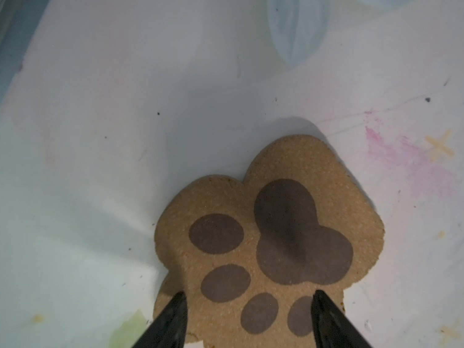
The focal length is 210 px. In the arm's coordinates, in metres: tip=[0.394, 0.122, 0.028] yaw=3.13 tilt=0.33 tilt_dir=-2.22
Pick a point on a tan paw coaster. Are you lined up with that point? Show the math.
Tan paw coaster: pixel (267, 235)
Spot straight below the gripper: (245, 271)
Gap right in the image: about 0.012 m
Gap up in the image: about 0.017 m
Image right, in the arm's axes = (cos(yaw), sin(yaw)) = (cos(3.13), sin(3.13)) = (-1.000, 0.012)
Image up, in the arm's axes = (-sin(yaw), cos(yaw)) = (-0.012, -1.000)
Move = gap right * image right + gap up * image up = 0.012 * (-1.000, 0.012) + 0.017 * (-0.012, -1.000) = (-0.012, -0.017) m
Target = tip + move = (0.394, 0.122) + (-0.012, -0.017) = (0.382, 0.105) m
Length of the move = sqrt((-0.012)^2 + (-0.017)^2) = 0.021 m
Lined up (within 0.02 m)? 0.021 >= 0.02, so no
